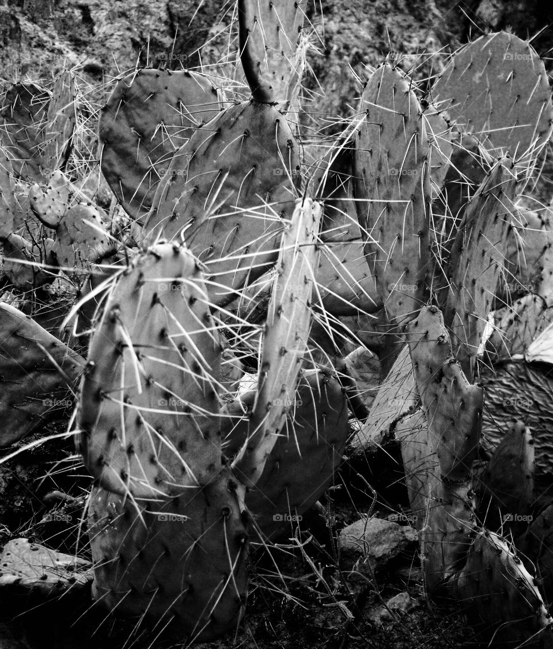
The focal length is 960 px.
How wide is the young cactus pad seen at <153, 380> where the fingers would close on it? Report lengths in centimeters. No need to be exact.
Probably around 9 cm.
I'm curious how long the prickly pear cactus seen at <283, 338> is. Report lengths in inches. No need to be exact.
I'd put the prickly pear cactus seen at <283, 338> at 8 in.
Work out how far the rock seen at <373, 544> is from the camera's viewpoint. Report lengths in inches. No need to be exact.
The camera is 36 in from the rock seen at <373, 544>.
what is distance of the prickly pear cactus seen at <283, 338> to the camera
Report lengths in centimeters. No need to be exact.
It's about 69 cm away.
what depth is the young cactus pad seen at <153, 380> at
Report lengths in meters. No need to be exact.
Approximately 0.67 m.
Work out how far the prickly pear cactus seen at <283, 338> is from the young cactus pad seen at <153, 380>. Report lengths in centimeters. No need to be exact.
It comes to 10 cm.
